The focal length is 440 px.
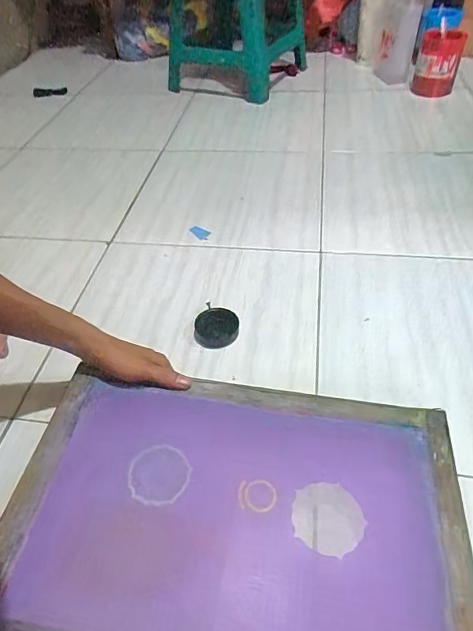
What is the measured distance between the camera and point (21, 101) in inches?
55.91

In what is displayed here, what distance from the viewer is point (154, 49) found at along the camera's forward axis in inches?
57.36

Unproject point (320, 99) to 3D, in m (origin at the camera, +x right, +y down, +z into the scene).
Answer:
(0.227, -0.581, 1.222)

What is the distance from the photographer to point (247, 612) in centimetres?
38.0

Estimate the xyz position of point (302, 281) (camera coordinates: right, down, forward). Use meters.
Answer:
(0.110, -0.056, 0.746)

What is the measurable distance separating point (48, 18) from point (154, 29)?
52.1 cm

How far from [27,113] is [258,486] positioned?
1459 mm

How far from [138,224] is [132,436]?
821mm

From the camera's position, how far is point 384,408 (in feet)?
1.718

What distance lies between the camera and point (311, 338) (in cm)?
64.9

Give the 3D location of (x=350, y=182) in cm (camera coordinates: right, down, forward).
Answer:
(28.3, -33.2, 112.7)

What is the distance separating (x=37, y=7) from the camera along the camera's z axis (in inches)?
62.19

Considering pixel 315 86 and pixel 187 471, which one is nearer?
pixel 187 471

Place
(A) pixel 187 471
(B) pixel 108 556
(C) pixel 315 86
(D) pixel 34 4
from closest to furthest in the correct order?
(B) pixel 108 556
(A) pixel 187 471
(C) pixel 315 86
(D) pixel 34 4

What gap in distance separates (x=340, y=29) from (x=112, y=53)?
0.832 meters

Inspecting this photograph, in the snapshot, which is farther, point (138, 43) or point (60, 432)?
point (138, 43)

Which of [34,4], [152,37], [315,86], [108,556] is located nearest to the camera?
[108,556]

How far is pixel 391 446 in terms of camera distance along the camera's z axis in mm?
486

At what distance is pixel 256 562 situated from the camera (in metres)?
0.410

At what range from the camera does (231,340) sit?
0.655m

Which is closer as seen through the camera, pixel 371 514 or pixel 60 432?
pixel 371 514

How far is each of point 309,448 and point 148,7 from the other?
1.451 metres

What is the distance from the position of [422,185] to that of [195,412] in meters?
0.828
